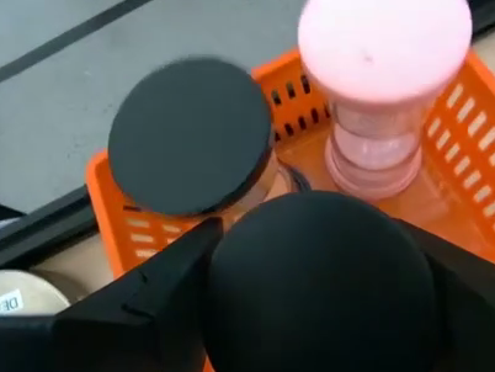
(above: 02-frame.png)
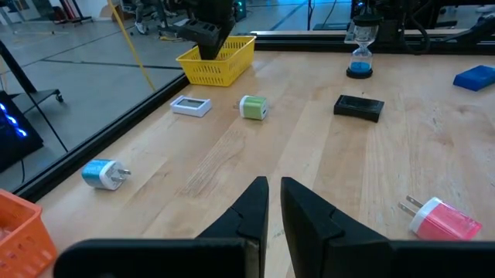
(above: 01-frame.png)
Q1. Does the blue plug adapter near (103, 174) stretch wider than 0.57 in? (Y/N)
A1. Y

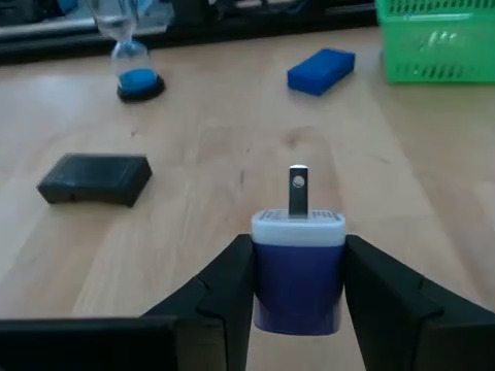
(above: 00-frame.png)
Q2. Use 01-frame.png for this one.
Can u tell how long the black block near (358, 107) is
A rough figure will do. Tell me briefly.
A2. The longest side of the black block near (358, 107) is approximately 2 in.

